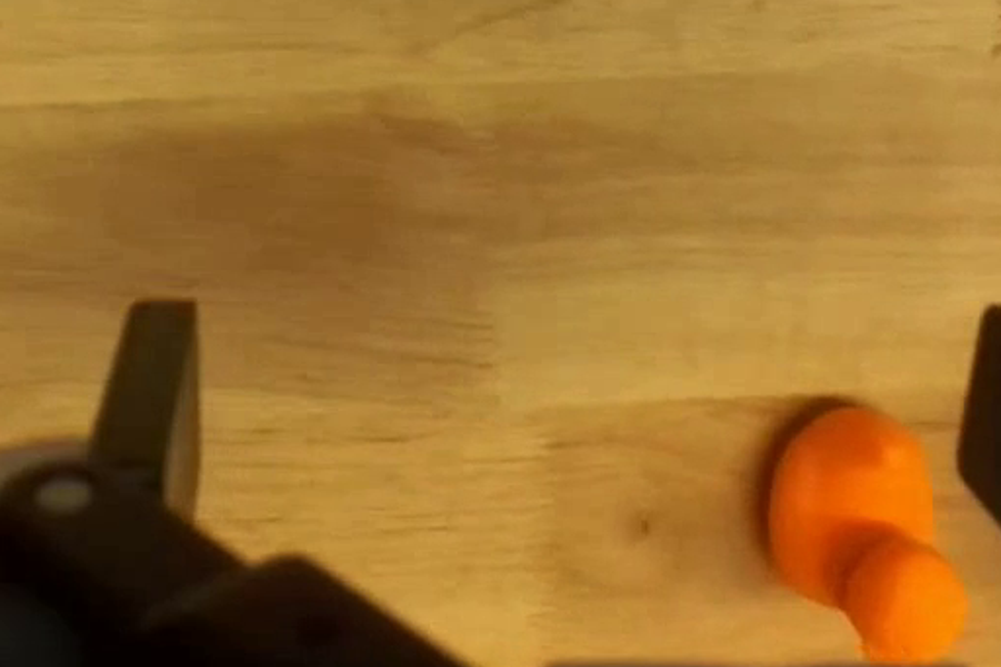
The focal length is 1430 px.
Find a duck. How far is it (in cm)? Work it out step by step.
Pixel: (845, 495)
Endpoints: (769, 563), (935, 516)
Apparent size = √((935 - 769)² + (563 - 516)²) = 173 px
True size ≈ 3.8 cm
Distance = focal length · true size / apparent size = 1430 · 3.8 / 173 = 31.4 cm
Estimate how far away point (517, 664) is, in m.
0.357
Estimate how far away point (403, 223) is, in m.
0.321
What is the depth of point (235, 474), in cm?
33.6
